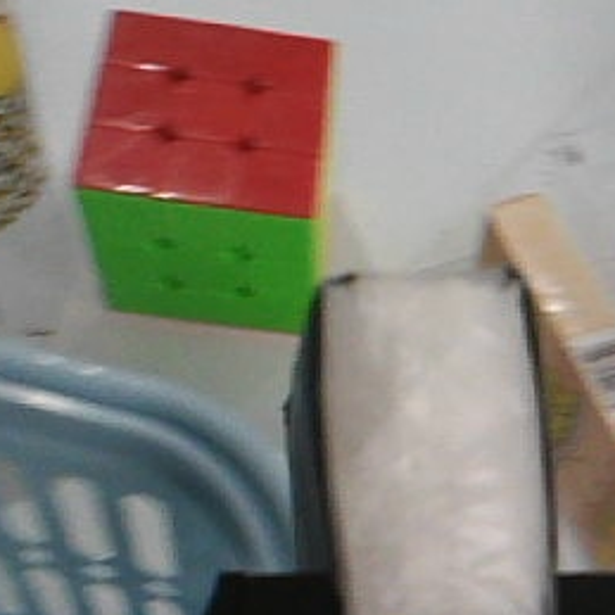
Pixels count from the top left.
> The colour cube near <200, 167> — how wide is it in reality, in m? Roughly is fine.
0.09m
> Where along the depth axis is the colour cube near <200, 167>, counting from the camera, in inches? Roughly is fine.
17in
